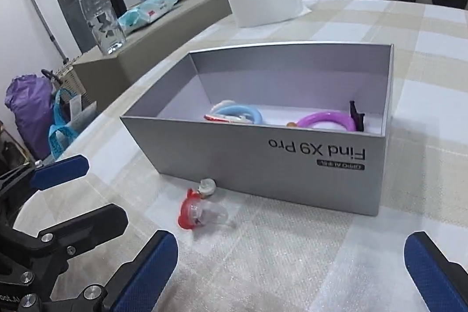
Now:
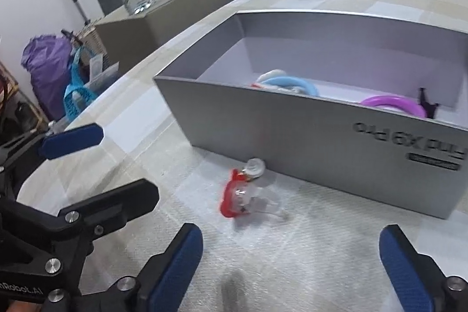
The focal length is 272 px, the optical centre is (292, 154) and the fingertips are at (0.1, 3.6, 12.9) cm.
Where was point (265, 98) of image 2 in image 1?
[212, 129]
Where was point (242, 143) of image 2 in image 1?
[198, 167]
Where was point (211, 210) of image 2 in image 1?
[174, 224]
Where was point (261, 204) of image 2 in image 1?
[213, 216]
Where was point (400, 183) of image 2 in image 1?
[326, 188]
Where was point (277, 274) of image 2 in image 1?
[227, 274]
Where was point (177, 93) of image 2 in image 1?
[141, 130]
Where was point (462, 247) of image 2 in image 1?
[391, 240]
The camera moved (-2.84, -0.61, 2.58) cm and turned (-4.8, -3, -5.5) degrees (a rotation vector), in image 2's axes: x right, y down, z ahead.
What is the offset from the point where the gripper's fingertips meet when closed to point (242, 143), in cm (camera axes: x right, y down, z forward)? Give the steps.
Same point in image 1: (198, 167)
Lens distortion: too large to triangulate
Depth by eye ≈ 15.8 cm
Right of the camera = (x - centre x) · depth / focal length = (242 - 292) · 15.8 / 272 = -2.9 cm
Down from the camera = (y - centre y) · depth / focal length = (143 - 154) · 15.8 / 272 = -0.6 cm
Offset = (right, down, depth) - fingertips = (-2.9, -0.6, 15.8) - (0.1, 3.6, 12.9) = (-3.0, -4.2, 2.9) cm
Between the fingers? no
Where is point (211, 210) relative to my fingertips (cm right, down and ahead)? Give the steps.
Same point in image 1: (174, 224)
Lens distortion: too large to triangulate
Depth by eye ≈ 15.5 cm
Right of the camera ≈ -4.8 cm
Down from the camera ≈ 3.3 cm
Offset = (right, down, depth) - fingertips = (-4.8, 3.3, 15.5) - (0.1, 3.6, 12.9) = (-4.9, -0.3, 2.6) cm
Between the fingers? no
